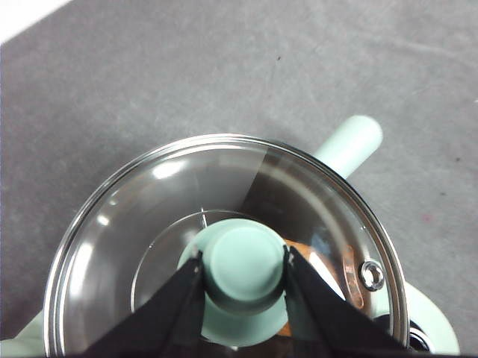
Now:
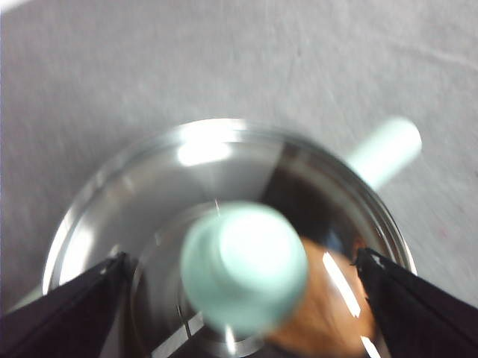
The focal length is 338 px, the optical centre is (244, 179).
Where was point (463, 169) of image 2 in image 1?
[443, 155]
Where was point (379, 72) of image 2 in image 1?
[356, 69]
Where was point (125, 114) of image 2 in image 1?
[120, 131]
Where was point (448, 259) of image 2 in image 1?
[432, 241]
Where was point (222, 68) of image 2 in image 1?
[207, 80]
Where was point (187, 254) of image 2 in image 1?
moved
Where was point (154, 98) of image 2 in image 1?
[146, 114]
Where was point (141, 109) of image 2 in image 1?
[134, 125]
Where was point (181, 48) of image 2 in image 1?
[168, 64]
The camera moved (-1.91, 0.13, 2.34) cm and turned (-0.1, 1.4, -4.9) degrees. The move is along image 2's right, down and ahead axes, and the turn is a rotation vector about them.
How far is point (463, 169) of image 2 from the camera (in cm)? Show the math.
Same point in image 1: (443, 155)
Lens distortion: small
With the camera's turn undone = (443, 155) rotated by (0.1, -1.4, 4.9) degrees = (433, 171)
Shift in x = 433 - 463 = -30 px
Pixels from centre = 433 - 244 = 189 px
Depth = (focal length * move right - pixels from centre * move ahead) / shift = (338 * (-1.91) - 189 * 2.34) / (-30) = (-645.58 - 442.26) / (-30) = -1087.84 / (-30) = 36.3 cm
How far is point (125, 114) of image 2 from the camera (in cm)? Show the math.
Same point in image 1: (120, 131)
Lens distortion: small
With the camera's turn undone = (120, 131) rotated by (0.1, -1.4, 4.9) degrees = (115, 119)
Shift in x = 115 - 125 = -10 px
Pixels from centre = 115 - 244 = -129 px
Depth = (focal length * move right - pixels from centre * move ahead) / shift = (338 * (-1.91) - (-129) * 2.34) / (-10) = (-645.58 - (-301.86)) / (-10) = -343.72 / (-10) = 34.4 cm
